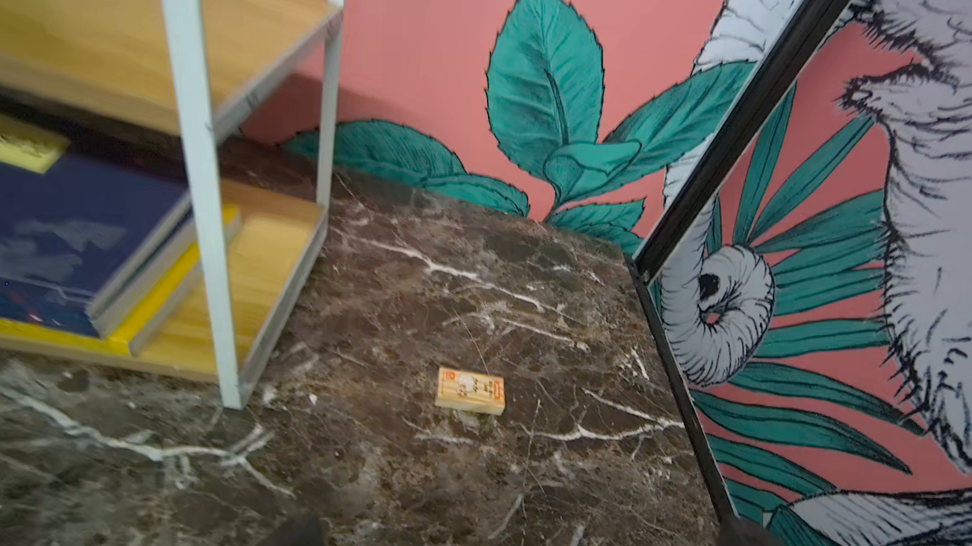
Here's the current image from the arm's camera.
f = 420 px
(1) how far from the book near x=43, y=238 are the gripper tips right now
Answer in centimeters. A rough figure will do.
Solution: 34cm
